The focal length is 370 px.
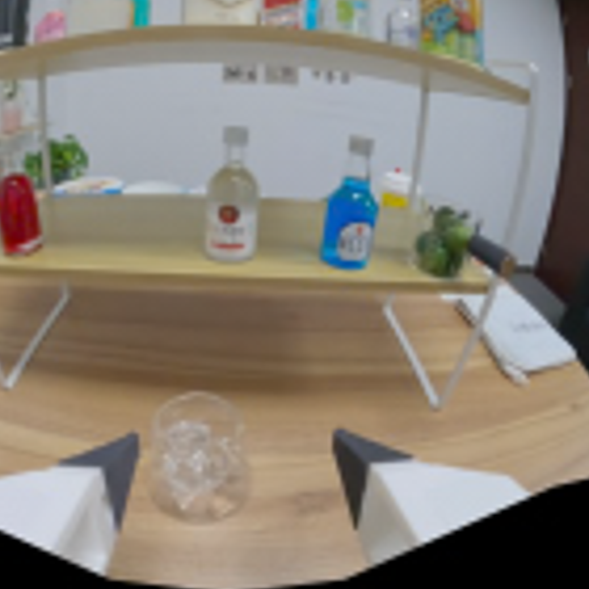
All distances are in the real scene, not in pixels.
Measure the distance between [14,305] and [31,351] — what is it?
131 millimetres

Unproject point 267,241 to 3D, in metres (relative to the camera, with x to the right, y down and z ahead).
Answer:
(-0.023, -0.045, 0.317)

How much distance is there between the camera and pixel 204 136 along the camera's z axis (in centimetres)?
186.7

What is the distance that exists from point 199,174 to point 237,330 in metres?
1.738

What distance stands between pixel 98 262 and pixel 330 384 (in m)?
0.271

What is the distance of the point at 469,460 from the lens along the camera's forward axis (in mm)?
317

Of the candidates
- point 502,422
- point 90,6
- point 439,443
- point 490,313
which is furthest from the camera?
point 490,313

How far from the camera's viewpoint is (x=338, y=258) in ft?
0.921

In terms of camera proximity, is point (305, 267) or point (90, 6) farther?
point (305, 267)

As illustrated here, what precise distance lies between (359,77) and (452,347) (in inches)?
73.05

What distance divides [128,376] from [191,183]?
6.012 ft

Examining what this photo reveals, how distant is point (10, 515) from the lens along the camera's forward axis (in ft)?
0.171

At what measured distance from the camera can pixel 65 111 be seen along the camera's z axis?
1.609m

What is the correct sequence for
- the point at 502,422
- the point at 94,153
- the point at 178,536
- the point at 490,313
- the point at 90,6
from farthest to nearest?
the point at 94,153 > the point at 490,313 > the point at 502,422 > the point at 178,536 > the point at 90,6

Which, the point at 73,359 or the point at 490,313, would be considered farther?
the point at 490,313

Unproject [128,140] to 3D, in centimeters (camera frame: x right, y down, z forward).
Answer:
(-92.1, -87.3, 180.1)

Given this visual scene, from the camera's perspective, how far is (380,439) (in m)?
0.340

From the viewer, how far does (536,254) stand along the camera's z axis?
267.2cm

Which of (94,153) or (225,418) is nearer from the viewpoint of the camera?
(225,418)

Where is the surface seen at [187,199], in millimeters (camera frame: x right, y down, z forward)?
(-123, -110, 404)

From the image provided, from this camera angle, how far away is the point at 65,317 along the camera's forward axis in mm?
429

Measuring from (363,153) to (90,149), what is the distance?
2.090 meters

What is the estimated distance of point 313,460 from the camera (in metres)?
0.312
